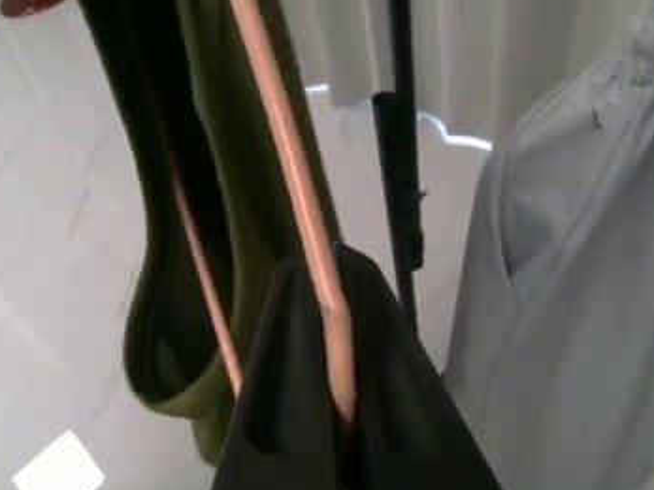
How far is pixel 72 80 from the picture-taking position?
2183 millimetres

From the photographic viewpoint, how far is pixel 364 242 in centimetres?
148.4

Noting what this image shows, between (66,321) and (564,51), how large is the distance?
1.242 m

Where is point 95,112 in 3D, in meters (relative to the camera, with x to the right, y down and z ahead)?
(-0.790, -0.455, 2.038)

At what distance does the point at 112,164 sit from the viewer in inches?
72.59

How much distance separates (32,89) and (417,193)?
1922 millimetres

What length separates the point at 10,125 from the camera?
2.048m

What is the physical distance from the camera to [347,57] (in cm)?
164.5

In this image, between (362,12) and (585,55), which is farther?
(362,12)

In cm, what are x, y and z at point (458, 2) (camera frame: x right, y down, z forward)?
(26.8, -49.9, 131.0)

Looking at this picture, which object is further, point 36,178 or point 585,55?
point 36,178

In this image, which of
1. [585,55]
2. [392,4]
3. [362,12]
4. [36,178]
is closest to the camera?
[392,4]

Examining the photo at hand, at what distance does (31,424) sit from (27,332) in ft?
0.866

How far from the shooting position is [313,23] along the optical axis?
64.80 inches

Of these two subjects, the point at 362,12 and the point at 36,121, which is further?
the point at 36,121

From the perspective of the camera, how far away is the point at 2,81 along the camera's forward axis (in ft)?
7.374

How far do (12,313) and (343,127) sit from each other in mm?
1024

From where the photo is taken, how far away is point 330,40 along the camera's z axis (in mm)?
1640

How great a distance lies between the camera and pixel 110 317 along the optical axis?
4.772 ft

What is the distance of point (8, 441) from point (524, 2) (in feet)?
4.501

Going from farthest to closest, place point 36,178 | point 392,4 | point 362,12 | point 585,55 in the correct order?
point 36,178 > point 362,12 > point 585,55 > point 392,4

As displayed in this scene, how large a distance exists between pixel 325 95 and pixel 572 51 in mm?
802

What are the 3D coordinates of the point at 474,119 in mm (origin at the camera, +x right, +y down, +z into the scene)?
(346, -298, 1506)
